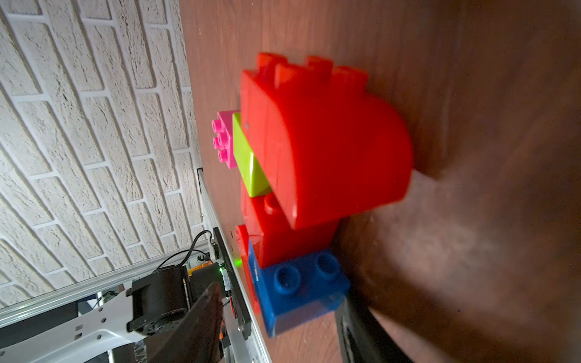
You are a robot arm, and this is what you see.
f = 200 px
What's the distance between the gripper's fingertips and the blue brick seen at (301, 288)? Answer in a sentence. The separation between the fingertips and the blue brick seen at (301, 288) measures 0.022 m.
